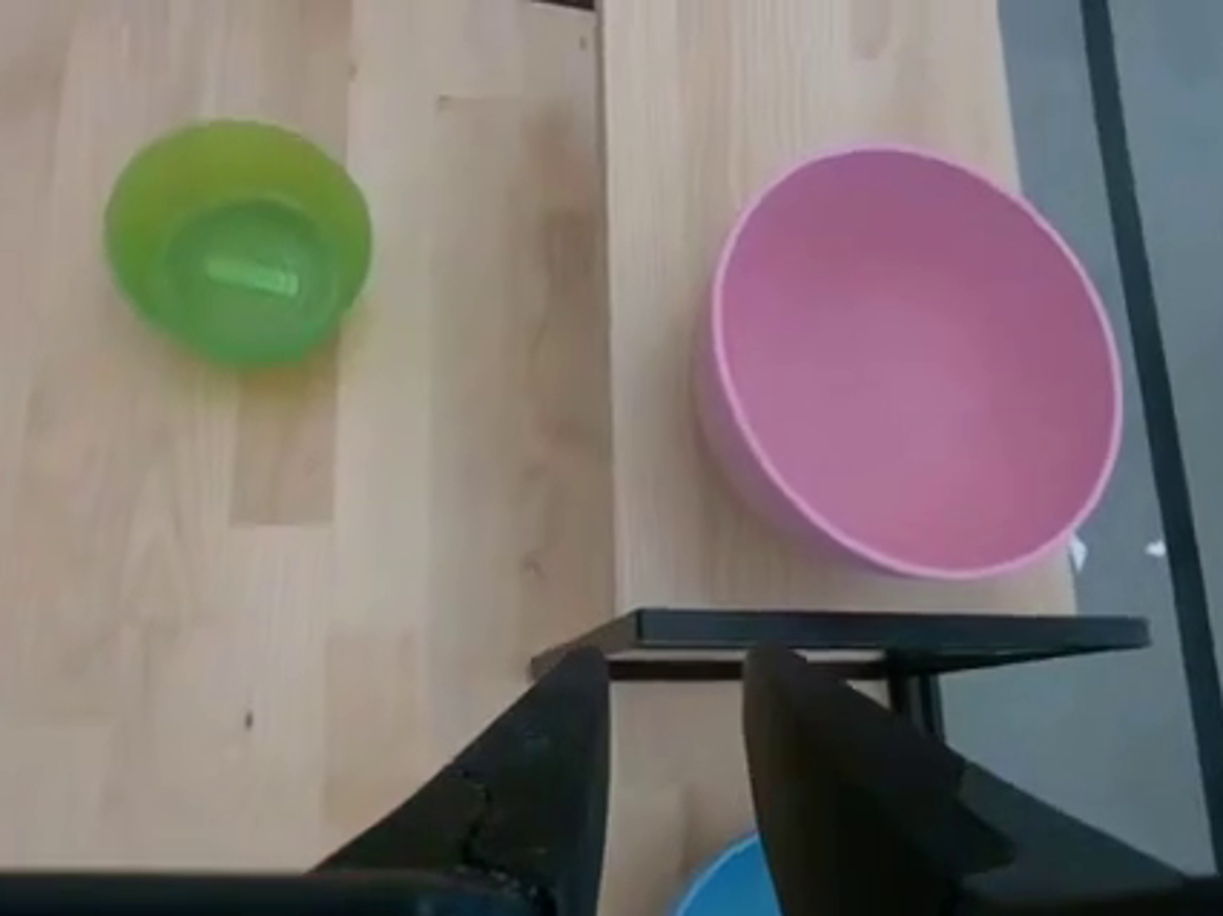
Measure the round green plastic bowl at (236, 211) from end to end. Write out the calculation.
Actual span ≈ 11.4 cm
Opposite edges: (175, 337), (300, 138)
Span in pixels = sqrt((300 - 175)^2 + (337 - 138)^2) = 235 px
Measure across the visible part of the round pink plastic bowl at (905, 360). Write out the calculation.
Actual span ≈ 13.9 cm
Opposite edges: (712, 324), (1120, 405)
Span in pixels = sqrt((1120 - 712)^2 + (405 - 324)^2) = 416 px
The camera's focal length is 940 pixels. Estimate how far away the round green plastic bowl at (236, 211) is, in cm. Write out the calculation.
Depth = focal length * actual span / span in pixels = 940 * 11.4 / 235 = 45.6 cm
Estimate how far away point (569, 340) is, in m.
0.510
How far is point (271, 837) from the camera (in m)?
0.419
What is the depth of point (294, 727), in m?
0.432
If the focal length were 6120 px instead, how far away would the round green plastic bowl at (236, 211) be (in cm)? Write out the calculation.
Depth = focal length * actual span / span in pixels = 6120 * 11.4 / 235 = 296.9 cm
